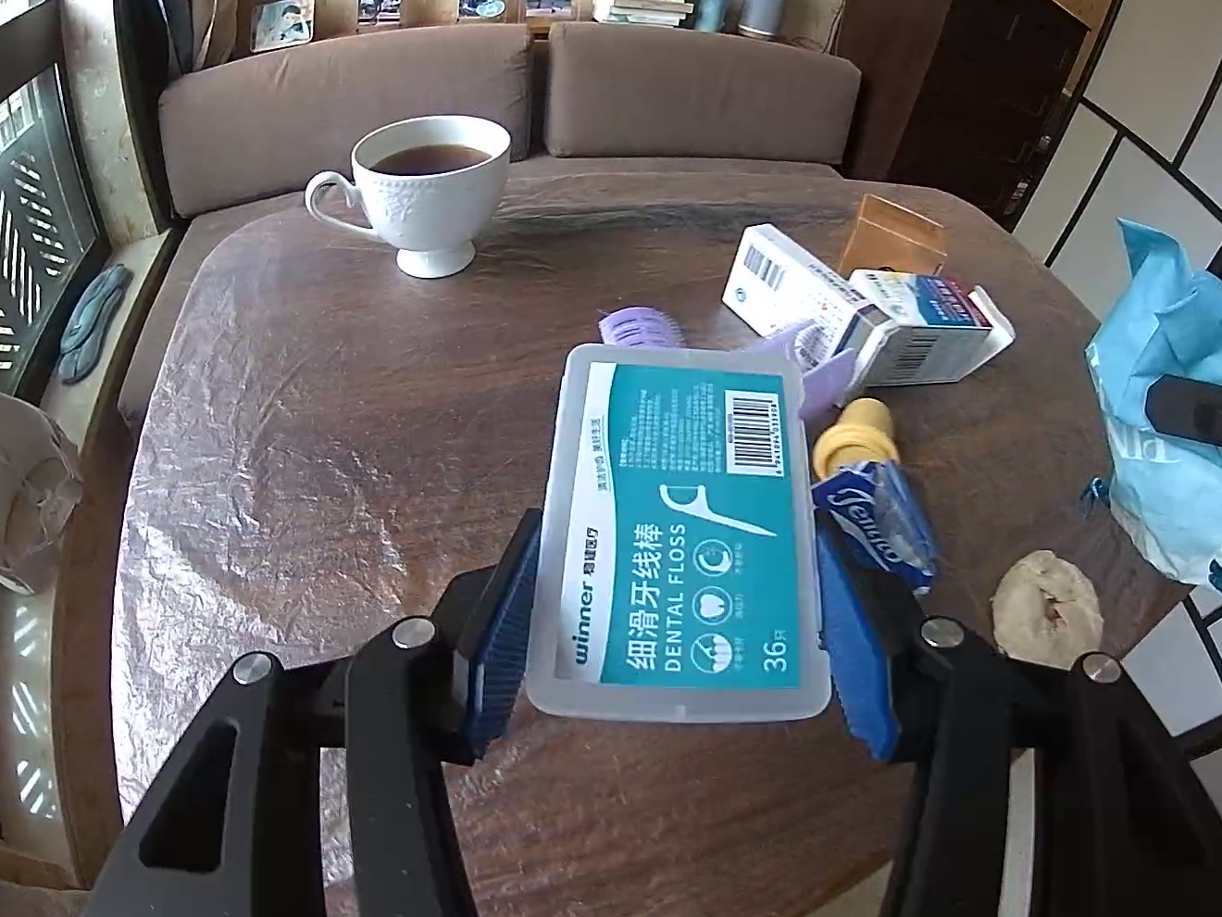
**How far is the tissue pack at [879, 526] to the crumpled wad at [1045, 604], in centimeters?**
8.8 centimeters

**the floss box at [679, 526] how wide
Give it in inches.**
2.0 inches

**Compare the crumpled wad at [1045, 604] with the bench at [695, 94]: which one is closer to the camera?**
The crumpled wad

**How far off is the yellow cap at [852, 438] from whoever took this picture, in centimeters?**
22.3 centimeters

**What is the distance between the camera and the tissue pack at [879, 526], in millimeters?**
196 millimeters

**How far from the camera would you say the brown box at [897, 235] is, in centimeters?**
30.0 centimeters

